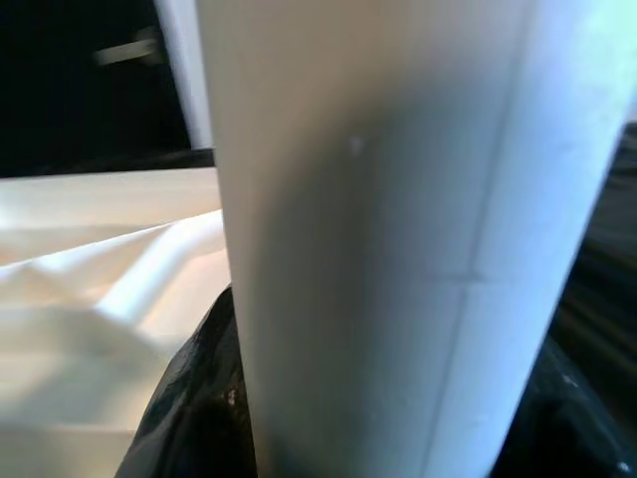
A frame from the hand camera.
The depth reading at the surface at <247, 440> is 0.06 meters.
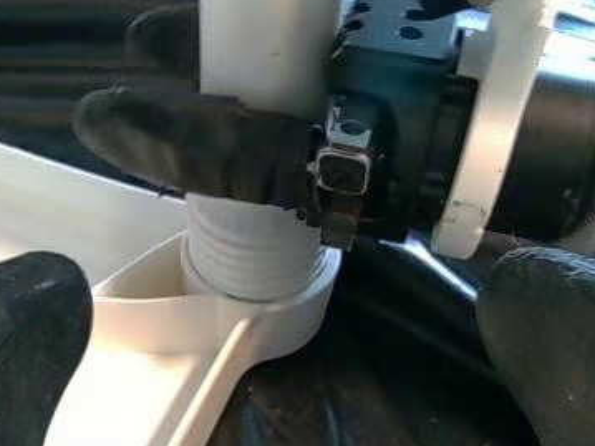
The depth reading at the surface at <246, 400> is 0.23 meters.
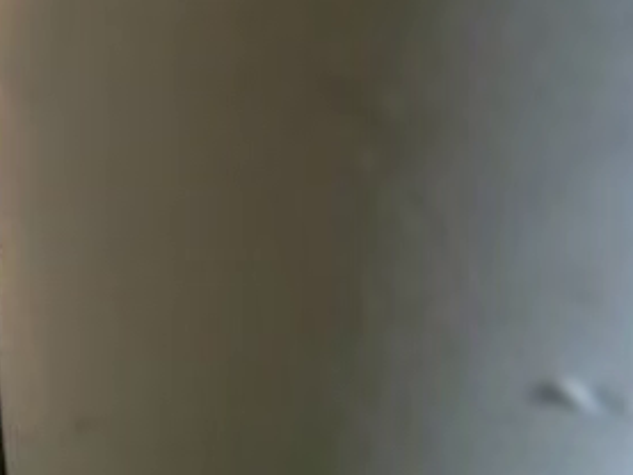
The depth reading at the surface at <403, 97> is 0.05 meters.
